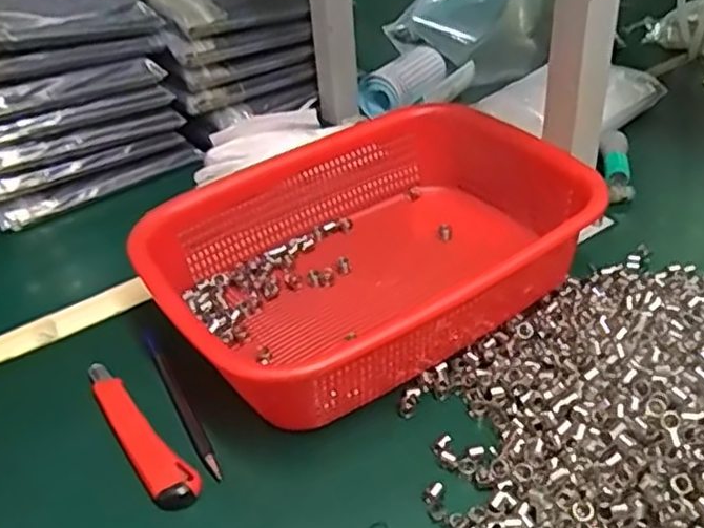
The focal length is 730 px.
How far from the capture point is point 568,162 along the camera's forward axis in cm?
50.9

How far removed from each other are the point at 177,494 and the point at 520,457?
18.9 cm

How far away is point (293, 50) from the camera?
2.478 feet

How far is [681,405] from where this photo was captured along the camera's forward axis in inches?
14.72

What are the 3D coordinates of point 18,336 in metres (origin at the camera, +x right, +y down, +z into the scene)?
(-0.235, 0.052, 0.530)

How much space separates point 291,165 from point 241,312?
0.123 metres

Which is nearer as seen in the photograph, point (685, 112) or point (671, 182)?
point (671, 182)

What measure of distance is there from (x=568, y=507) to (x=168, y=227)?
1.051ft

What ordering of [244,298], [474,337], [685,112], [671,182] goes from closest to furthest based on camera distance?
[474,337] → [244,298] → [671,182] → [685,112]

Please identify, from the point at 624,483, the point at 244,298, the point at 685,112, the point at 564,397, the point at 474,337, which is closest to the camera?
the point at 624,483

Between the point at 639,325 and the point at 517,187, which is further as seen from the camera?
the point at 517,187

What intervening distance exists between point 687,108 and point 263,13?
44.6 centimetres

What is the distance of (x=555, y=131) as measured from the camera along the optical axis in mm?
527

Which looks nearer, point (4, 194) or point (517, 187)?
point (517, 187)

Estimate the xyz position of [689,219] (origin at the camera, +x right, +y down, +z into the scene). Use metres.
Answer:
(0.290, -0.038, 0.617)

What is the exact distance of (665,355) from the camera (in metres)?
0.405

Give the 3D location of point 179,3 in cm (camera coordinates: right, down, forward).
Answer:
(-15.9, -24.0, 70.5)

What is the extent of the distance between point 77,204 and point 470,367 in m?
0.417

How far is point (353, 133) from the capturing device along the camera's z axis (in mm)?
582

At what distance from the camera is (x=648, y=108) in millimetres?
744

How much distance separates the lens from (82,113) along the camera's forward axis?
675 mm

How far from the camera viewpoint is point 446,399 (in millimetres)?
447

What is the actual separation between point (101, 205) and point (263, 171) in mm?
225
